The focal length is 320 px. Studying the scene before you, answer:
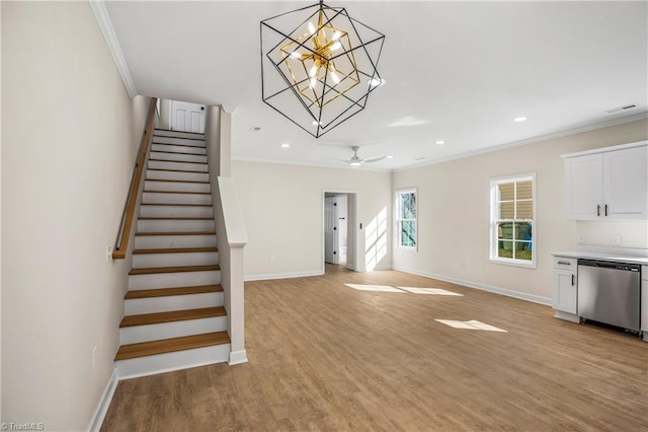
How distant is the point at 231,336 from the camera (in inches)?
118

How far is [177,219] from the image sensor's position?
4.07 meters

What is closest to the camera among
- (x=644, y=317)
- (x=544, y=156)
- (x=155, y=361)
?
(x=155, y=361)

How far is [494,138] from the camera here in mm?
5262

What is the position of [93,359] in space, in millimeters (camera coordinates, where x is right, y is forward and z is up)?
(-1462, 2049, -910)

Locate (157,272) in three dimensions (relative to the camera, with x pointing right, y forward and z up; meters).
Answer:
(-1.71, 3.31, -0.58)

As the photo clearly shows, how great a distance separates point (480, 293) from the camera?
578 centimetres

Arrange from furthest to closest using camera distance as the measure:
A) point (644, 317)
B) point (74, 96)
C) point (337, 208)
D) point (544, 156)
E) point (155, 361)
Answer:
point (337, 208) > point (544, 156) > point (644, 317) > point (155, 361) > point (74, 96)

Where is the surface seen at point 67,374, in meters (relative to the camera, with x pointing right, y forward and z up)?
(-1.28, 1.61, -0.79)

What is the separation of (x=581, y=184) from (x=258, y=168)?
5.59 metres

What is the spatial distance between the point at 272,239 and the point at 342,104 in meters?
3.99

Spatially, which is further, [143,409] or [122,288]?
[122,288]

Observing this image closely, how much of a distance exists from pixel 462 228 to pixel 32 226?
655cm

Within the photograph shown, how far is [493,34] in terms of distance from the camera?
2.33m

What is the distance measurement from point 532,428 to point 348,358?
1.50 meters

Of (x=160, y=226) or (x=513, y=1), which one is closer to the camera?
(x=513, y=1)

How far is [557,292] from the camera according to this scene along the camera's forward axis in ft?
14.5

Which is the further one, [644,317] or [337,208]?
[337,208]

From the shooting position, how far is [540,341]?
11.7 feet

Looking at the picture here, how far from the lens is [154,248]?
3.74 m

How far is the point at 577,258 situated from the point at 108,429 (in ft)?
17.1

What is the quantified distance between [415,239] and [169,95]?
6027mm

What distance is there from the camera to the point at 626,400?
240cm
